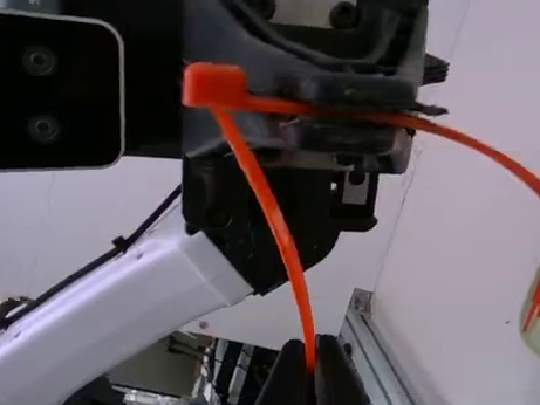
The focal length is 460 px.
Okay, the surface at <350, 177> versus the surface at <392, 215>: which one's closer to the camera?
the surface at <350, 177>

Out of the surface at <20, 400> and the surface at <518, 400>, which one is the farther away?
the surface at <518, 400>

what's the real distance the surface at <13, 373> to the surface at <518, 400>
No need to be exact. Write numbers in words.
forty-four centimetres

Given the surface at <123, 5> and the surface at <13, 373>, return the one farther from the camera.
the surface at <13, 373>

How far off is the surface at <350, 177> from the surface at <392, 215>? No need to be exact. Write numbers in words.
seventy-one centimetres

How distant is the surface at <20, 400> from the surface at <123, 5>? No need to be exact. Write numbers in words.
twenty-five centimetres

